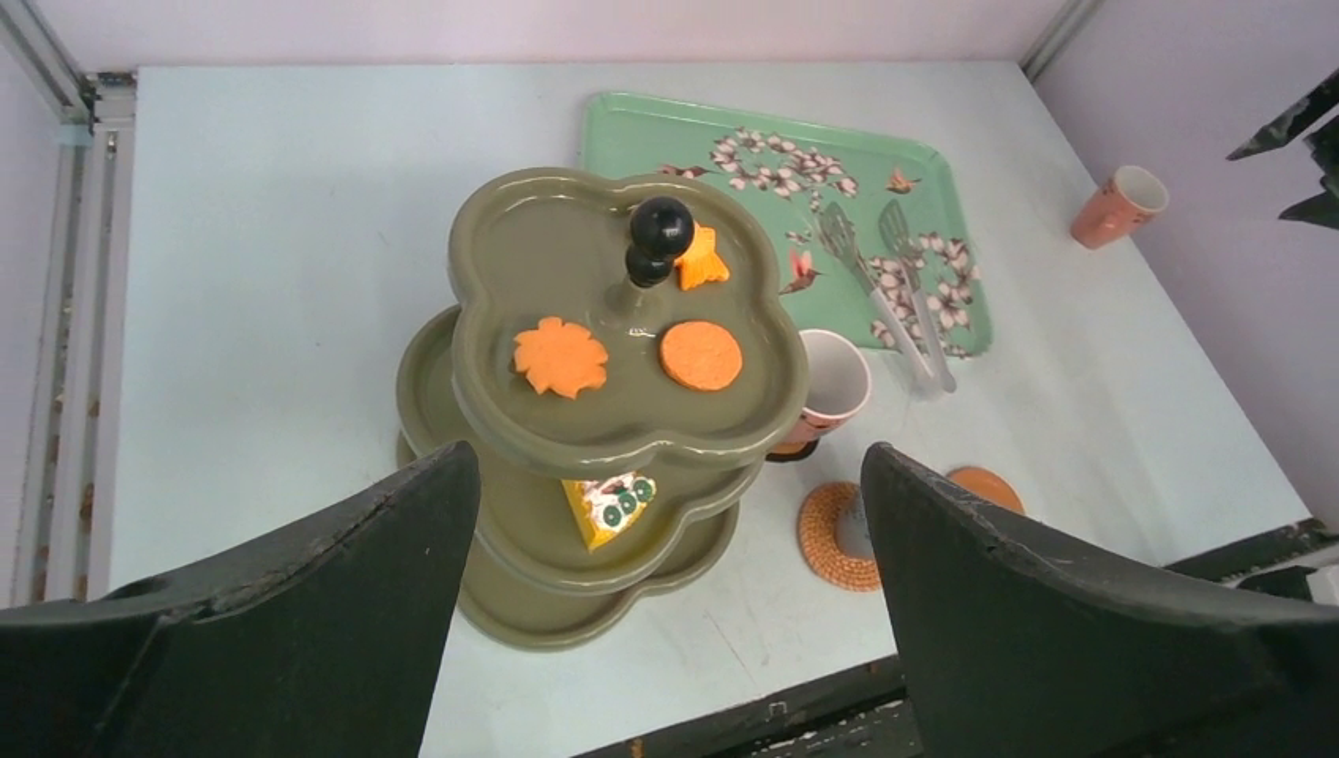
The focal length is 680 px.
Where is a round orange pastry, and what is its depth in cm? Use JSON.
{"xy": [700, 348], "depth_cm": 35.5}
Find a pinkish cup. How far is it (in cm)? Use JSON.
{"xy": [1128, 201], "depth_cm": 76.4}
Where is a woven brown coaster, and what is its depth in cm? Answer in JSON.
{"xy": [853, 572], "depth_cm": 58.6}
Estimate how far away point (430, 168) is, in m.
0.682
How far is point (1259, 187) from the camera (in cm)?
77.2
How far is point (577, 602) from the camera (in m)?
0.520
